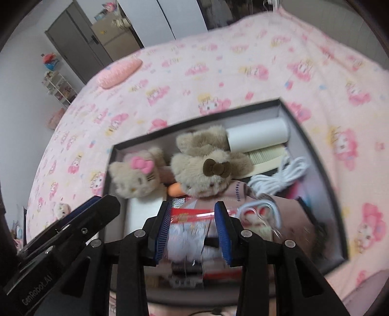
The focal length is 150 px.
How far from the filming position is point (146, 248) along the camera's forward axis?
0.068m

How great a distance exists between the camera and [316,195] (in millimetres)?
138

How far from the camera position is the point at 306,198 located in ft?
0.541

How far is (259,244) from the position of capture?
2.60 inches

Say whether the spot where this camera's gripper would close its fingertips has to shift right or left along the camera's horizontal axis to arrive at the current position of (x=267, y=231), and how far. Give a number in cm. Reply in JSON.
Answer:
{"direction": "right", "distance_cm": 7.1}

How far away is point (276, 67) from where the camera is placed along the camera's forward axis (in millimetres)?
322

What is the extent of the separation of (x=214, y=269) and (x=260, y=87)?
0.400 m

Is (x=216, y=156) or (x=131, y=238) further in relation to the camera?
(x=216, y=156)

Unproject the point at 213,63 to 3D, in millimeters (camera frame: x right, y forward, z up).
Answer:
(75, 437, 367)

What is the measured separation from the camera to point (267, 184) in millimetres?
171

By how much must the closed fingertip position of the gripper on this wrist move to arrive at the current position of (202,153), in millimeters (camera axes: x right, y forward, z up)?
(11, 51, 52)

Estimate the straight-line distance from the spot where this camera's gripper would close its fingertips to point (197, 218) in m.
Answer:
0.064

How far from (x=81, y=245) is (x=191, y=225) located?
136 mm

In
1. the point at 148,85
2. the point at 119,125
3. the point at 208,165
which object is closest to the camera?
the point at 208,165

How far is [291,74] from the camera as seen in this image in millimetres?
280

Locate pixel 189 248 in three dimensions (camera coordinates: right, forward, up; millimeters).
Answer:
(-4, 164, -100)

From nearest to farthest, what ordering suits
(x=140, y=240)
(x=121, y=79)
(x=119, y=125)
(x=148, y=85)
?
1. (x=140, y=240)
2. (x=119, y=125)
3. (x=148, y=85)
4. (x=121, y=79)

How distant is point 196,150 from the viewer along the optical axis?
7.34 inches

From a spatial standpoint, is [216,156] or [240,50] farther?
[240,50]

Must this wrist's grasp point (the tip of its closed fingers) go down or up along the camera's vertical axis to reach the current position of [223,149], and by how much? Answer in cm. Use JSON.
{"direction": "up", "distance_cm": 6.0}

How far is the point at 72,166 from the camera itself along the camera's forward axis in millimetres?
433

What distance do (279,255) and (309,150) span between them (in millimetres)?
147

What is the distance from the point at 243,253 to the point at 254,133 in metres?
0.177

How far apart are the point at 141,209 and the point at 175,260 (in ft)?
0.318

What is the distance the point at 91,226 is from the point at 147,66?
76.1 centimetres

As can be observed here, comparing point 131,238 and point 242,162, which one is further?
point 242,162

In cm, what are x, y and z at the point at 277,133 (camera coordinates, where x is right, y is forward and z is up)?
(12.7, 19.5, 4.9)
